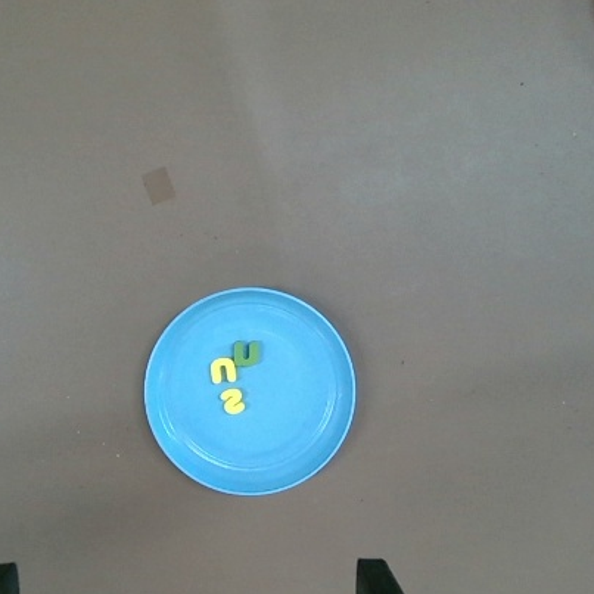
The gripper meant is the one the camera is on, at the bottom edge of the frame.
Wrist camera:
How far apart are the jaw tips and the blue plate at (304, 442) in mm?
It's 402 mm.

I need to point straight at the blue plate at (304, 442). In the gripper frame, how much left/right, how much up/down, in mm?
The gripper should go 85 mm to the right and 54 mm down.

